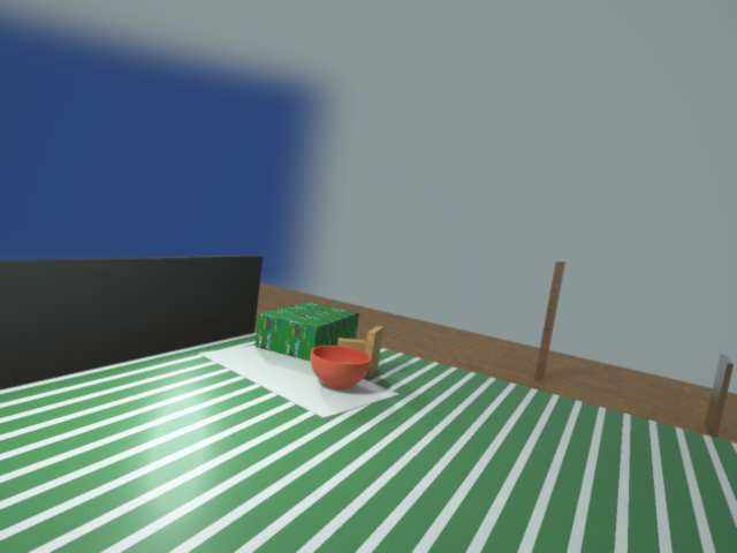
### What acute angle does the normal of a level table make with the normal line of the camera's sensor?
Approx. 83 degrees.

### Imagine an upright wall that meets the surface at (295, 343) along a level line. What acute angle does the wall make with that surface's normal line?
Approx. 90 degrees.

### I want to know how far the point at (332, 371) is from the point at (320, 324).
Approx. 9 inches.

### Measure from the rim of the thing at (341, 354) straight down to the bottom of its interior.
Approx. 2 inches.

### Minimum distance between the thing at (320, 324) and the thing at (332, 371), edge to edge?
Approx. 3 inches.

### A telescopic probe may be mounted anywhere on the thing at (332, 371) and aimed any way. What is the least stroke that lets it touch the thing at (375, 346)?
Approx. 1 inch.

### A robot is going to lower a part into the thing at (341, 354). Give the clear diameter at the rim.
Approx. 5 inches.

